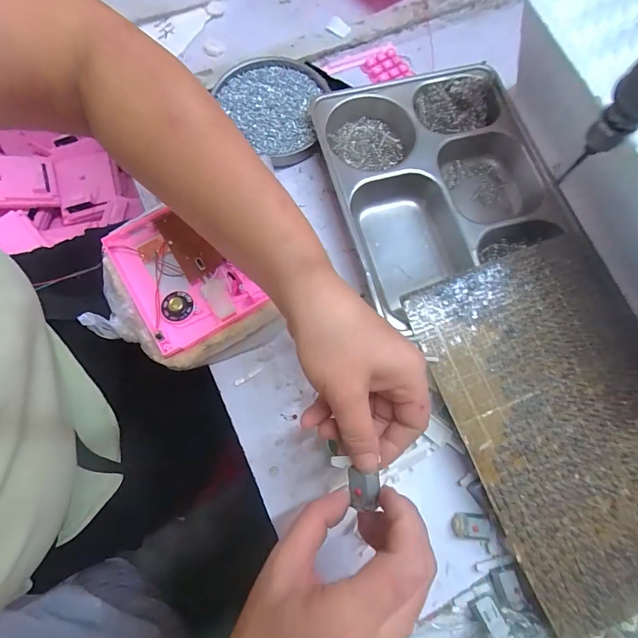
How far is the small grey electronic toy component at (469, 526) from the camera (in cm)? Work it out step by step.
Edges: (451, 524), (491, 528)
True span ≈ 3.5 cm
Apparent span = √((491 − 451)² + (528 − 524)²) = 40 px
Focal length ≈ 370 px
Depth = focal length × true span ÷ apparent span = 370 × 3.5 ÷ 40 = 32.4 cm
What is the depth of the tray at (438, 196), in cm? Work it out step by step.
Edges: (326, 96), (407, 327)
True span ≈ 26.3 cm
Apparent span = √((407 − 326)² + (327 − 96)²) = 245 px
Depth = focal length × true span ÷ apparent span = 370 × 26.3 ÷ 245 = 39.7 cm
